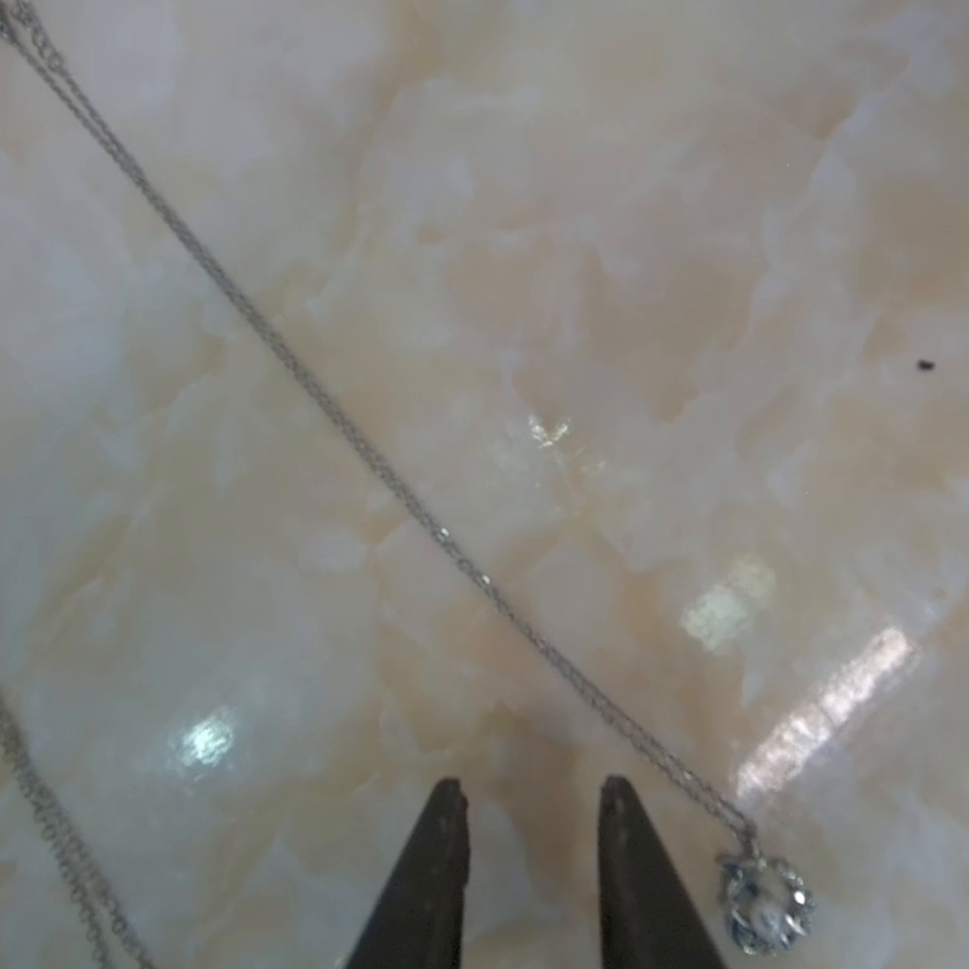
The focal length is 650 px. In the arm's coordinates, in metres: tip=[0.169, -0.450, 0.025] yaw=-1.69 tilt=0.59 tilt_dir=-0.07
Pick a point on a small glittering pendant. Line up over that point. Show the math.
Small glittering pendant: pixel (764, 889)
Where the gripper would land: (538, 780)
Gap right in the picture: about 0.037 m
Gap up in the picture: about -0.016 m
Picture right, in the arm's axes = (cos(yaw), sin(yaw)) = (cos(-1.69), sin(-1.69)) = (-0.119, -0.993)
Picture up, in the arm's axes = (-sin(yaw), cos(yaw)) = (0.993, -0.119)
Move = gap right * picture right + gap up * picture up = 0.037 * (-0.119, -0.993) + (-0.016) * (0.993, -0.119) = (-0.020, -0.035) m
Target = tip + move = (0.169, -0.450) + (-0.020, -0.035) = (0.149, -0.485) m
Distance to move = sqrt((-0.020)^2 + (-0.035)^2) = 0.040 m
Lined up before the move (within 0.02 m)? 0.040 >= 0.02, so no
